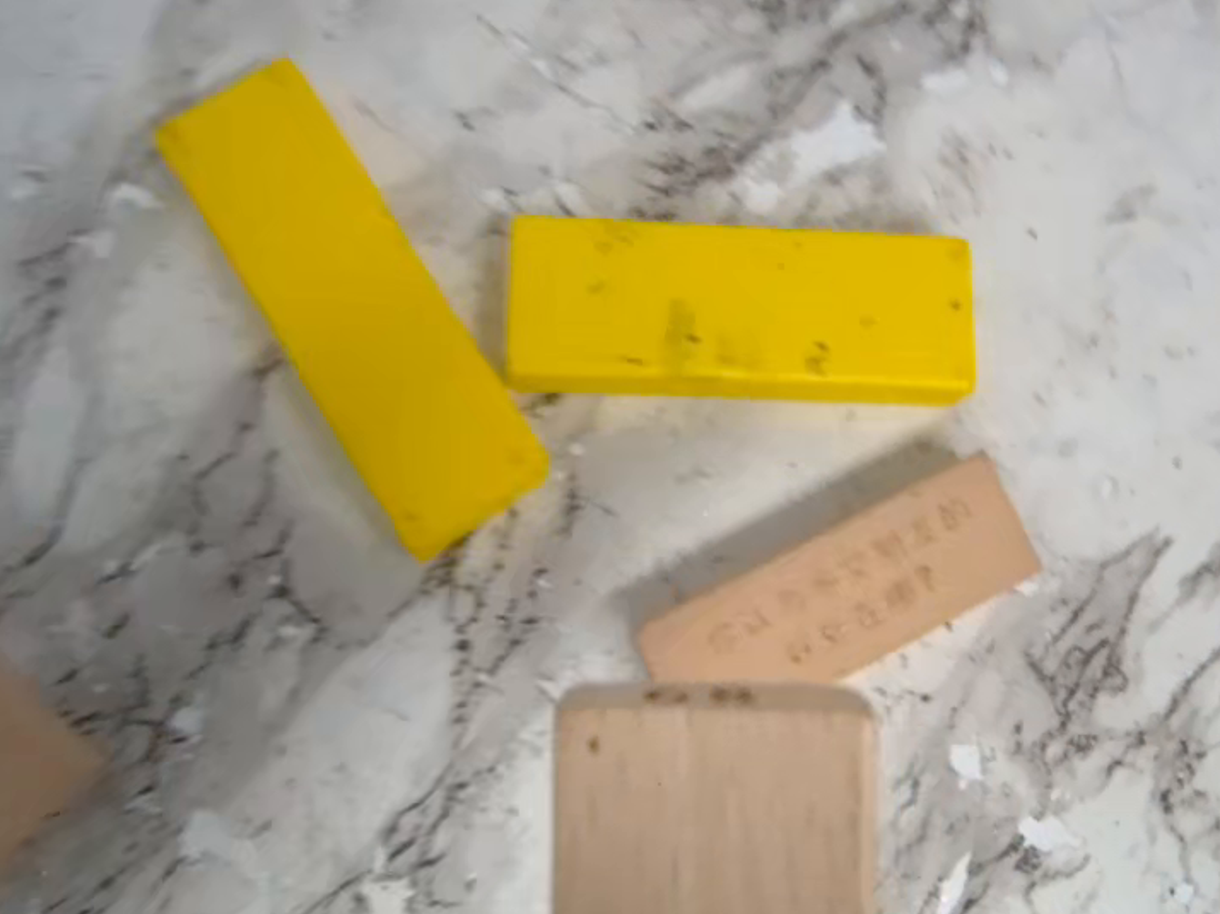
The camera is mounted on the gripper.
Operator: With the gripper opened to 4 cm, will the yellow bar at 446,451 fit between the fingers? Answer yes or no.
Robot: Yes.
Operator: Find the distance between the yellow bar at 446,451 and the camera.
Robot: Approx. 20.9 cm.
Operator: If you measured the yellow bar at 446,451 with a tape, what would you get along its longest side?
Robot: Approx. 9.1 cm.
